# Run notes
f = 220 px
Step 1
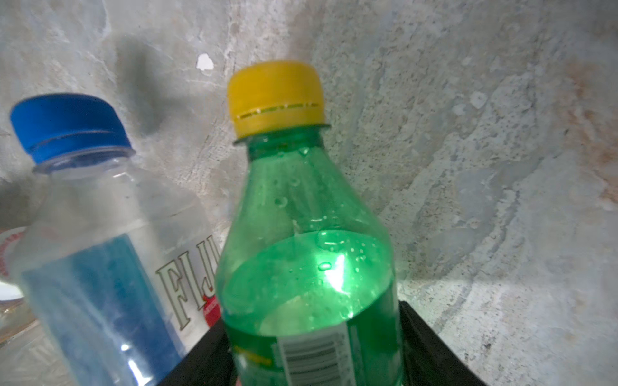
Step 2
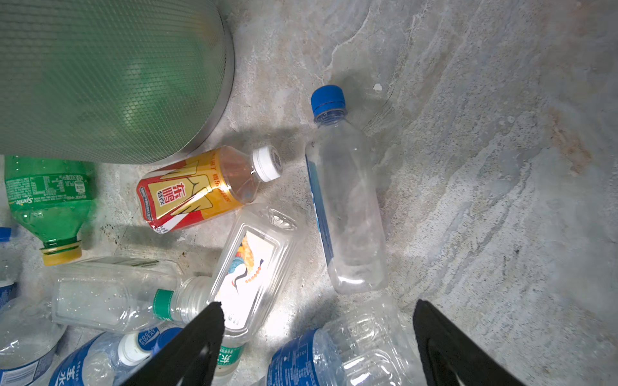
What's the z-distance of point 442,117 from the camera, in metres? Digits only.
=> 0.207
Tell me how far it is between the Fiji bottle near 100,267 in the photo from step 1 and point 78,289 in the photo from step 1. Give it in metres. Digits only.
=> 0.009
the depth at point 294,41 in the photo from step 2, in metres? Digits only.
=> 0.238
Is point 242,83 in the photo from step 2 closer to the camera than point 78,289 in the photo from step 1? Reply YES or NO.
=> NO
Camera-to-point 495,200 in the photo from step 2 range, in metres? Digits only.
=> 0.196
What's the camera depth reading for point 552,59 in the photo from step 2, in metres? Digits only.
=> 0.191
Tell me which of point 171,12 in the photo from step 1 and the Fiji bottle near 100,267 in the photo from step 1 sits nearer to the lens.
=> Fiji bottle near 100,267 in the photo from step 1
